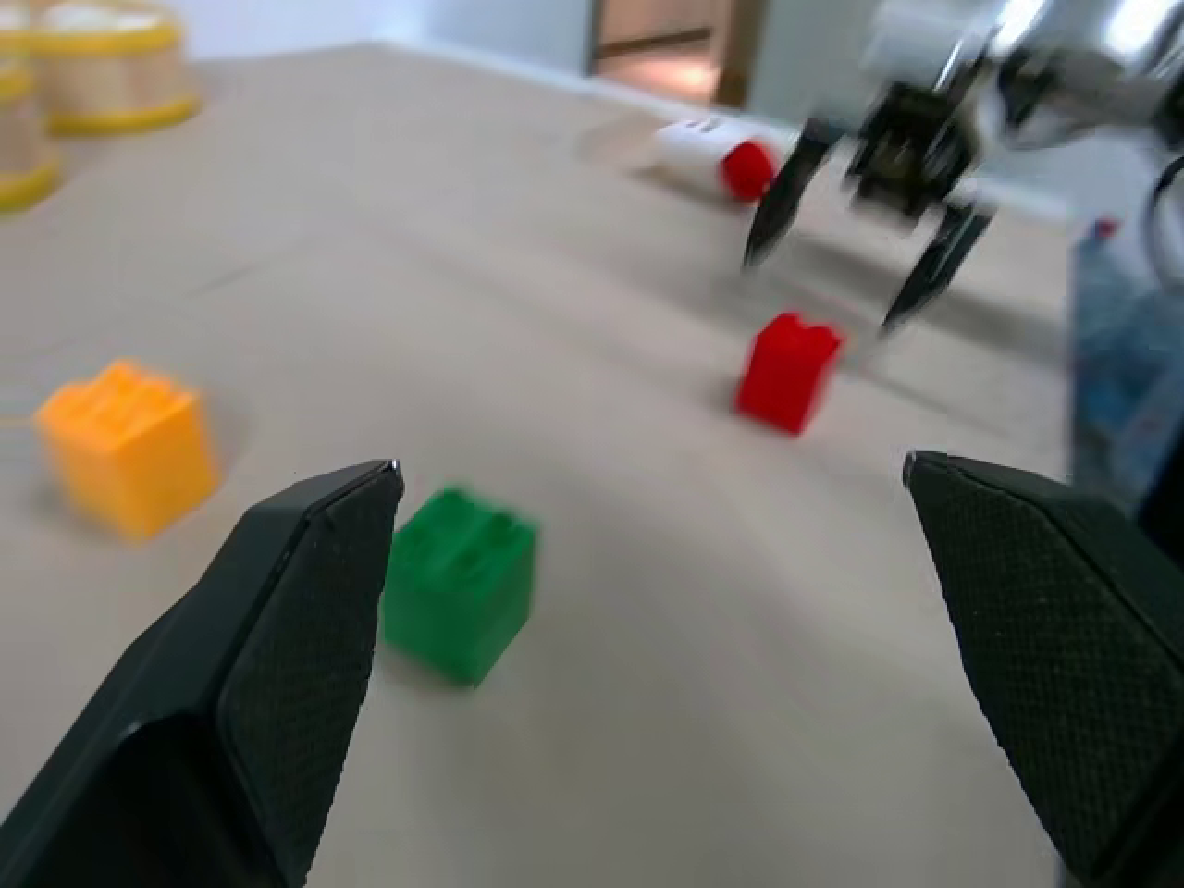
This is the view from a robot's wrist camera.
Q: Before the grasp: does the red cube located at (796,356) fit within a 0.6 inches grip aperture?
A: no
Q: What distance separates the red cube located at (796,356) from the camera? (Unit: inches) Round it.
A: 11
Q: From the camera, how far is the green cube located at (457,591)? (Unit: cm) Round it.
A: 18
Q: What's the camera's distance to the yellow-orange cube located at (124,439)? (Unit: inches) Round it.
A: 8
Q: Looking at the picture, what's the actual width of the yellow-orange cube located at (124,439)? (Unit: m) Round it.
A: 0.05
